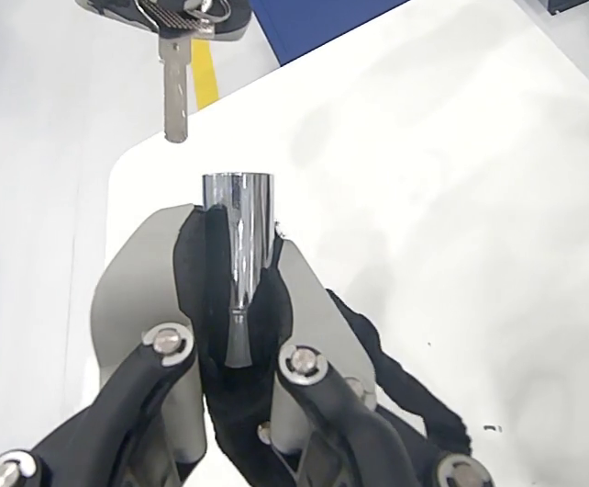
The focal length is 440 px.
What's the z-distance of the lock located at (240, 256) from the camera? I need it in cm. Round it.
approximately 11 cm
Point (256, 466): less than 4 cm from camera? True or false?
false
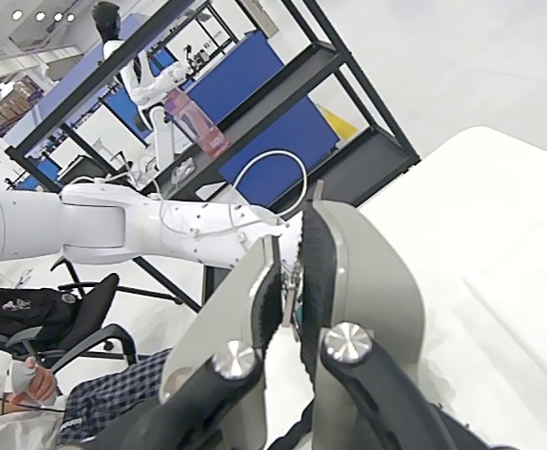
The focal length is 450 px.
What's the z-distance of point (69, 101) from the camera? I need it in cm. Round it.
approximately 112 cm
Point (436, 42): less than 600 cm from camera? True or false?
true
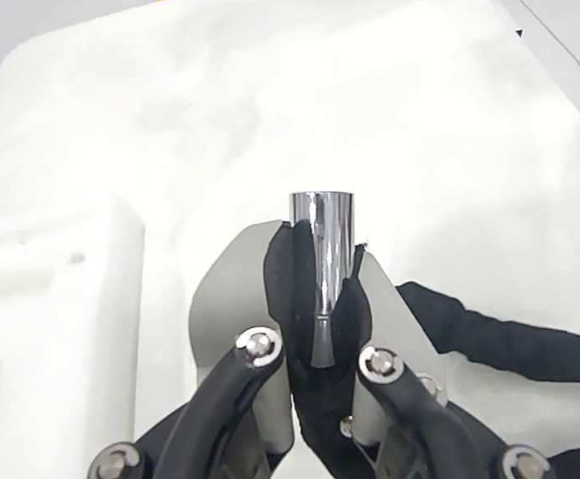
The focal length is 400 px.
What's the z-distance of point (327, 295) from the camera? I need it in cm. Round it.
approximately 11 cm
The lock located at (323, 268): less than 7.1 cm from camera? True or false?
false
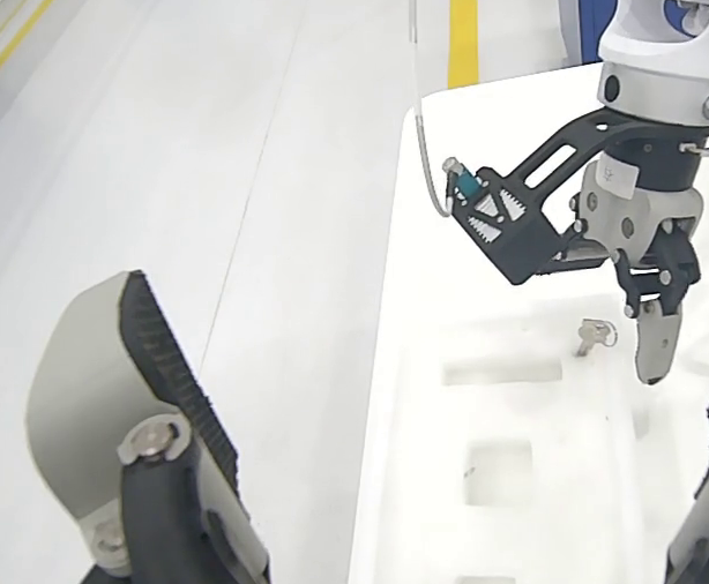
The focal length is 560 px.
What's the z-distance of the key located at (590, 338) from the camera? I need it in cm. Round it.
approximately 41 cm
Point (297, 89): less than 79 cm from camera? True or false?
false
